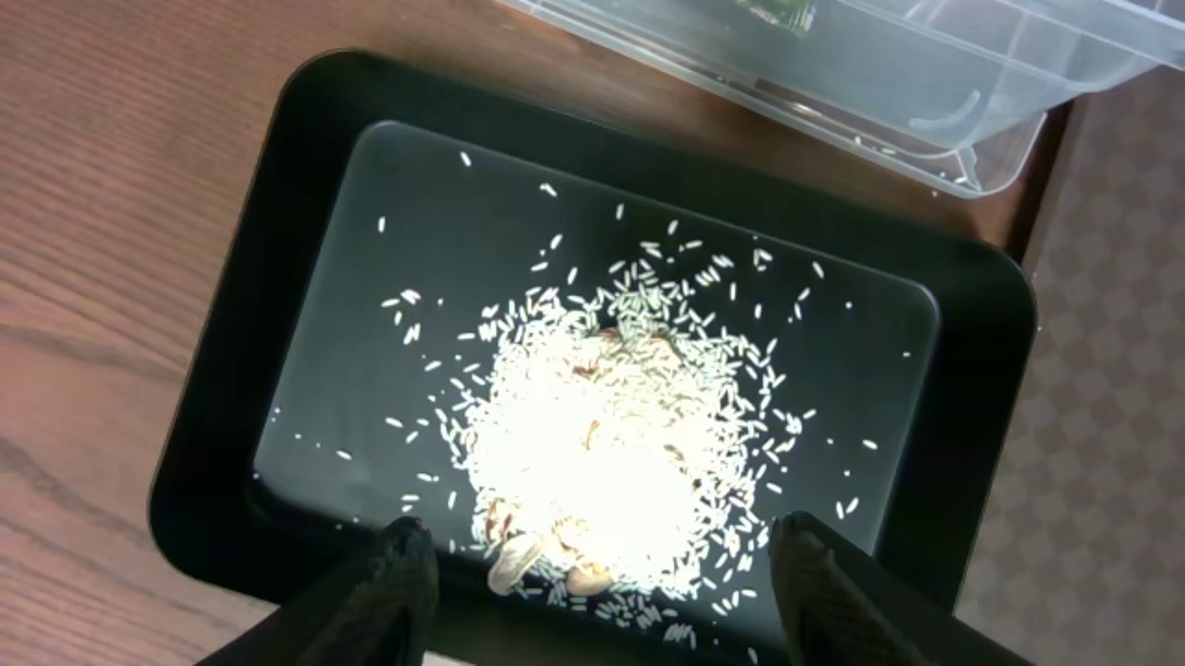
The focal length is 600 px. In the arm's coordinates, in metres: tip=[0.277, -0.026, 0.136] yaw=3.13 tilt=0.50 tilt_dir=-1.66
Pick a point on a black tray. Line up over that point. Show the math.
Black tray: pixel (908, 357)
Where the gripper would land: (579, 437)
Error right in the picture ≈ 0.132 m
Error up in the picture ≈ 0.032 m
Picture right, in the arm's axes = (cos(yaw), sin(yaw)) = (cos(3.13), sin(3.13)) = (-1.000, 0.012)
Picture up, in the arm's axes = (-sin(yaw), cos(yaw)) = (-0.012, -1.000)
Move = error right × picture right + error up × picture up = 0.132 × (-1.000, 0.012) + 0.032 × (-0.012, -1.000) = (-0.132, -0.030) m
Target = tip + move = (0.277, -0.026) + (-0.132, -0.030) = (0.145, -0.056) m
Distance to move = √((-0.132)² + (-0.030)²) = 0.135 m
Lined up before moving (within 0.02 m)? 0.135 ≥ 0.02, so no
